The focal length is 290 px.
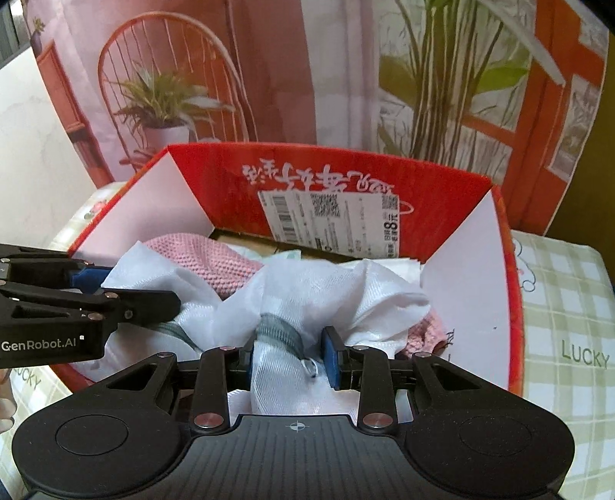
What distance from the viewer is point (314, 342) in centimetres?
12.5

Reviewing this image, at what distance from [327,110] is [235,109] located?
162mm

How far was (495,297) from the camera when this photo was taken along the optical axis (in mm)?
135

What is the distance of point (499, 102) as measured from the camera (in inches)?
9.56

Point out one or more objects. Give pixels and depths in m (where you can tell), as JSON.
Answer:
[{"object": "box", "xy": [511, 307], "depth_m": 0.117}, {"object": "word LUCKY", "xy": [584, 355]}]

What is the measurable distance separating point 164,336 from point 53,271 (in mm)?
110

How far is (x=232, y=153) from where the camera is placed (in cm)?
24.6

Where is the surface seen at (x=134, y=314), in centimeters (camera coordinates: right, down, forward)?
(-8.9, 2.6, 13.8)

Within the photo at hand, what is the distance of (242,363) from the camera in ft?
0.30

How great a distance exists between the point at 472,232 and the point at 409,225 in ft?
0.20

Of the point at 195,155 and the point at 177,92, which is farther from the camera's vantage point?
the point at 177,92

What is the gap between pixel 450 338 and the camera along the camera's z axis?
165 mm

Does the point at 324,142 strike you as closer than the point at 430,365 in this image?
No

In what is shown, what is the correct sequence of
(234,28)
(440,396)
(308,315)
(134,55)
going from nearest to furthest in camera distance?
(440,396) → (308,315) → (234,28) → (134,55)

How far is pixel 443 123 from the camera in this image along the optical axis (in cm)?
30.7

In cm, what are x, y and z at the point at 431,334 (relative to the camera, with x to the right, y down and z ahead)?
(8.8, 4.3, 16.8)

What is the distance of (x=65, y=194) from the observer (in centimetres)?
83.4

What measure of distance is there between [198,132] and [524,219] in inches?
23.50
